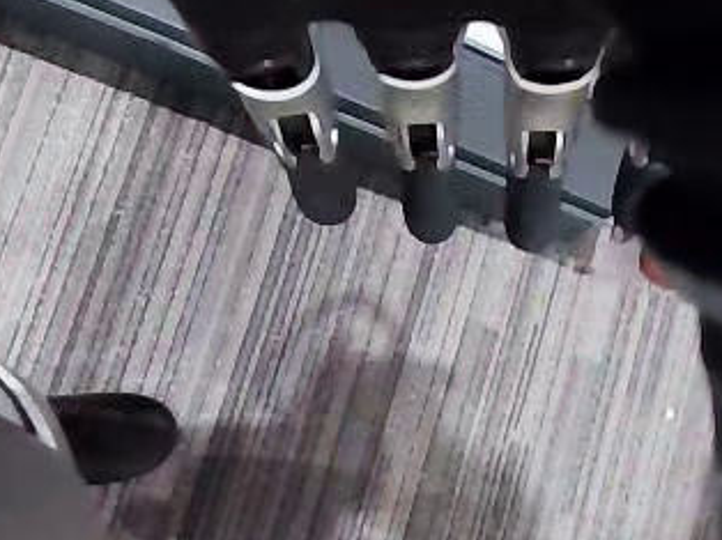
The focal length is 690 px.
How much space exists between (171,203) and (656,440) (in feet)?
1.48

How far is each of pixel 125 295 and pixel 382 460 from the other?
0.757 feet

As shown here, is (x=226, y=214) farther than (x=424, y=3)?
Yes

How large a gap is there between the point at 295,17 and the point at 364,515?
50.6cm

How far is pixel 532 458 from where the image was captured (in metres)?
0.57

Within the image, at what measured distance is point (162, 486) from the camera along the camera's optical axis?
549 mm

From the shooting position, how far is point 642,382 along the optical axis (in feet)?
1.93

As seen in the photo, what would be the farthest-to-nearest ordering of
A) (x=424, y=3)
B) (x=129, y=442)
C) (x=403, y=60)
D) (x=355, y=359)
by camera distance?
(x=355, y=359) → (x=129, y=442) → (x=403, y=60) → (x=424, y=3)

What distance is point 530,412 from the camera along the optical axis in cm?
57.7

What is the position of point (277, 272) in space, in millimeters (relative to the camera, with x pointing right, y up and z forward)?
(-64, -4, 587)

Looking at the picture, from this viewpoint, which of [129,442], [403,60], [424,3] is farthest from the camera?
[129,442]

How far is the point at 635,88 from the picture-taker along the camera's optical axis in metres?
0.07

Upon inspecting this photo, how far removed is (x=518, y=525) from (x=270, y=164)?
36.0cm

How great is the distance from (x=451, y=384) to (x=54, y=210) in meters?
0.32

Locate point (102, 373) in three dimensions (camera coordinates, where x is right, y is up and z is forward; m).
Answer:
(-0.189, -0.081, 0.563)

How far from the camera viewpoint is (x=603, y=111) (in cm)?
7.1

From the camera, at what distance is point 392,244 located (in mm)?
598

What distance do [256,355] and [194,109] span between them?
196 mm

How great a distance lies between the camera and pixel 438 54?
13.6 centimetres

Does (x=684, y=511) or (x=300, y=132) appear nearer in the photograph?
(x=300, y=132)

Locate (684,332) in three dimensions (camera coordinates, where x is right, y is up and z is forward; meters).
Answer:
(0.296, -0.053, 0.602)

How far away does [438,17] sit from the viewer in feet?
0.30
